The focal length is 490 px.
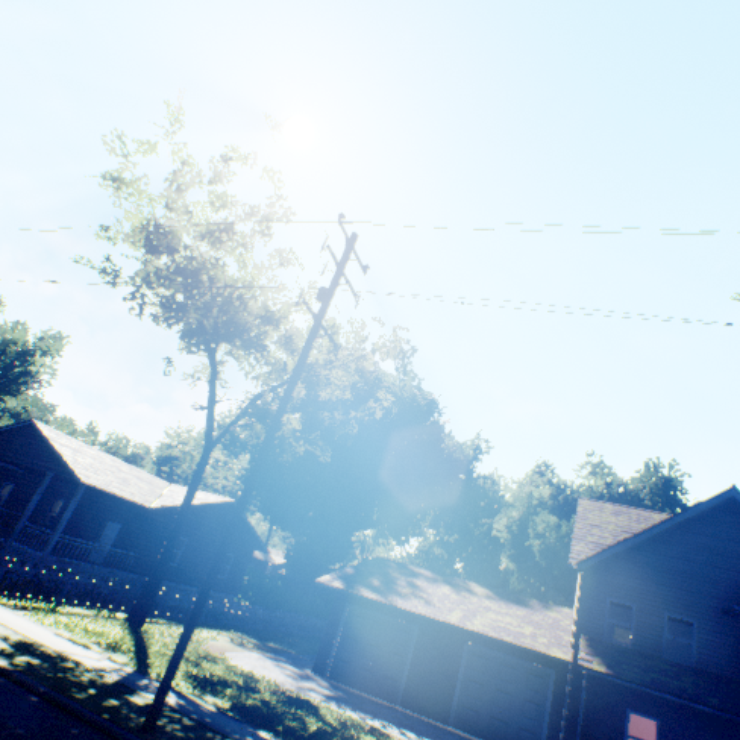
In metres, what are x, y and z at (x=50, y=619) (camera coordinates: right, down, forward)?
(-10.01, 7.98, 15.50)

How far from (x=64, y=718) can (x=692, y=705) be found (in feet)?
57.3

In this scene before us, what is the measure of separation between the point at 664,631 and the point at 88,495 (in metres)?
30.6

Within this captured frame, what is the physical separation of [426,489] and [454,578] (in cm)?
2885

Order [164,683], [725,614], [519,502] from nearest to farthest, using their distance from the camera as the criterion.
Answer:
[164,683] → [725,614] → [519,502]

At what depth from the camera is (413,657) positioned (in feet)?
63.0

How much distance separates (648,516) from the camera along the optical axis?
74.9 ft

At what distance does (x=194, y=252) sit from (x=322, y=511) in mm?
31241

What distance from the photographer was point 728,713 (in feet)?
46.6

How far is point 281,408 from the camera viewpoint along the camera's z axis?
37.5ft

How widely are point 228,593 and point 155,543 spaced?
8445 mm

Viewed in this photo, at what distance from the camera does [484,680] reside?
18.0 meters

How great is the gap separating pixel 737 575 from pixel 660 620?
3.34m

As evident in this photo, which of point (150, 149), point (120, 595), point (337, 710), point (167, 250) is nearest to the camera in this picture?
point (337, 710)

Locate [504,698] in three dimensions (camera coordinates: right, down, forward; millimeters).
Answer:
(5131, 12566, 17459)

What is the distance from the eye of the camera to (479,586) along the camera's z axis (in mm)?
23962

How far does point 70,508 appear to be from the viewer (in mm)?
22881

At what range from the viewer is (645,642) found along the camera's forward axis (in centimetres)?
1681

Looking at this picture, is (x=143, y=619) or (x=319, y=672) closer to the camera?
(x=143, y=619)

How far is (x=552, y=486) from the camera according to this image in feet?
180

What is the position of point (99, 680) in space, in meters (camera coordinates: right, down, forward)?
(-5.94, 6.93, 10.72)

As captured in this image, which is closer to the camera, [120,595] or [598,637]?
[598,637]

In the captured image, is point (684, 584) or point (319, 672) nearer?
point (684, 584)
